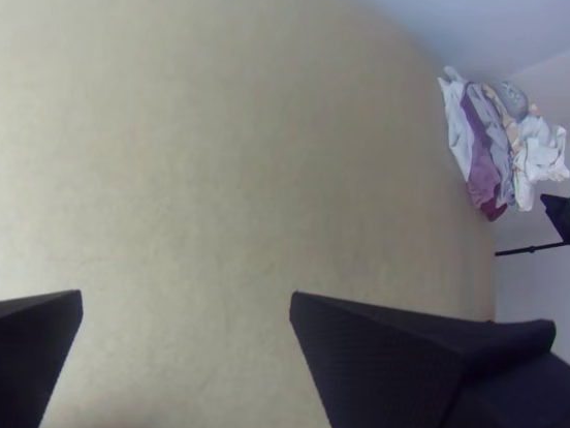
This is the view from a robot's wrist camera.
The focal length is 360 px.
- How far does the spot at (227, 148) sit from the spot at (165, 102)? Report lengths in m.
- Approximately 0.068 m
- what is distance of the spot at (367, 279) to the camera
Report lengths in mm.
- Approximately 414 mm
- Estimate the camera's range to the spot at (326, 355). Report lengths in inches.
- Approximately 3.7 in
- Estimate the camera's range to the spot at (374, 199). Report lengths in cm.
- Approximately 44.8 cm
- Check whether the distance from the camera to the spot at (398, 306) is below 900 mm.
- Yes
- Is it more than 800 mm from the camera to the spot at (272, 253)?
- No
